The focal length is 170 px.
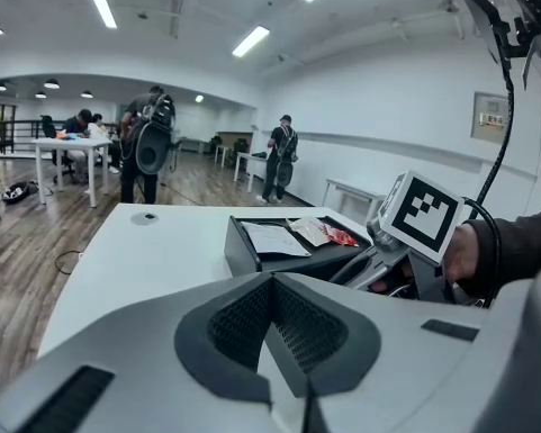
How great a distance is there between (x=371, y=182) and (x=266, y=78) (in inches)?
159.35

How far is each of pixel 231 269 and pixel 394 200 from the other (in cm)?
25.1

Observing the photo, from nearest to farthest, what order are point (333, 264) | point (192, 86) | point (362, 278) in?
point (362, 278) < point (333, 264) < point (192, 86)

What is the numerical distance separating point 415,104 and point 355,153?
1.087 metres

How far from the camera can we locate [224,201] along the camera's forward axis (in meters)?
2.687

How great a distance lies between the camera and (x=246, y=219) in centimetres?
30.8

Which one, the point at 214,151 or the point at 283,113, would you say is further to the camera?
the point at 214,151

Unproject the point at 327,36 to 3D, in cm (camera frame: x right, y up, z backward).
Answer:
(100.6, 300.7, -184.9)

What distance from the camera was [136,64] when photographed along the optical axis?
2.227m

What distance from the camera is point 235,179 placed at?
3.992m

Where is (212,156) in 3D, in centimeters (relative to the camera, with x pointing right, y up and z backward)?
(-198.6, 197.9, -531.6)

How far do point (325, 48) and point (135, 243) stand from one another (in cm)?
381.5

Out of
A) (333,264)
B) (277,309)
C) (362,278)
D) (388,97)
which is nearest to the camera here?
(277,309)

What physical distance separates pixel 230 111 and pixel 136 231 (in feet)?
18.865

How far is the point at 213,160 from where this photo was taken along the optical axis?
5353 millimetres

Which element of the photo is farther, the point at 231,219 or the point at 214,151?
the point at 214,151

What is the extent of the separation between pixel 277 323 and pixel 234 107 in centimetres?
593.8

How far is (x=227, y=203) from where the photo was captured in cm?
269.3

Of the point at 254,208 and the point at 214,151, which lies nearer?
the point at 254,208

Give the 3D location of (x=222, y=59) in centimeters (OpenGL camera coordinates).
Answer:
(-120.6, 381.0, -301.6)

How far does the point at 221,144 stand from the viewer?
5098 millimetres

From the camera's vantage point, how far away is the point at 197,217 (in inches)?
17.08

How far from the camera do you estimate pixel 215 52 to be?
9.334 ft
